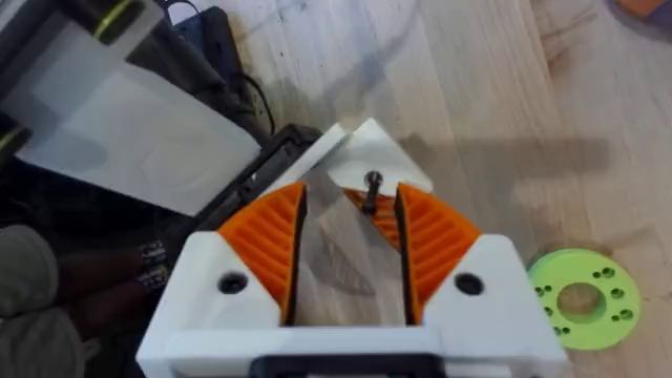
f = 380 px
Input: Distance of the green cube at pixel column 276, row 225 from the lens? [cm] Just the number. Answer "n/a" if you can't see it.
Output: n/a
Input: Say the depth of the spot at pixel column 639, row 96. [cm] Just the number.
Output: 31.9
Input: Point to a screw. Answer "n/a" if you can't see it.
Output: column 372, row 195
